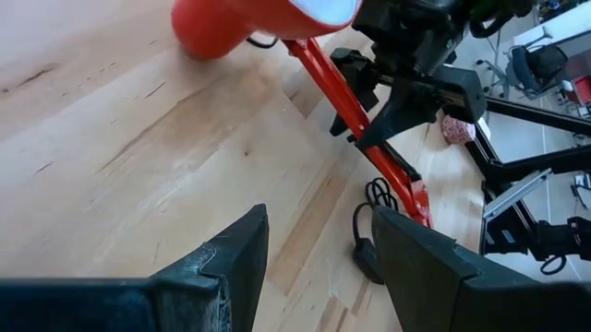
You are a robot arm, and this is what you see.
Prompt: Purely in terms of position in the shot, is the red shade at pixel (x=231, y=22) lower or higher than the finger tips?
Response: Higher

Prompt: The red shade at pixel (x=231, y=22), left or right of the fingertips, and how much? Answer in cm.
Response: Left: 5.8 cm

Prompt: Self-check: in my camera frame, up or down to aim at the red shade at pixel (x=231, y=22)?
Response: Up

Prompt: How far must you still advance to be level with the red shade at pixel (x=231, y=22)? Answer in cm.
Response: About 14.1 cm

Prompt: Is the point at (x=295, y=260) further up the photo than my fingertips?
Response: No

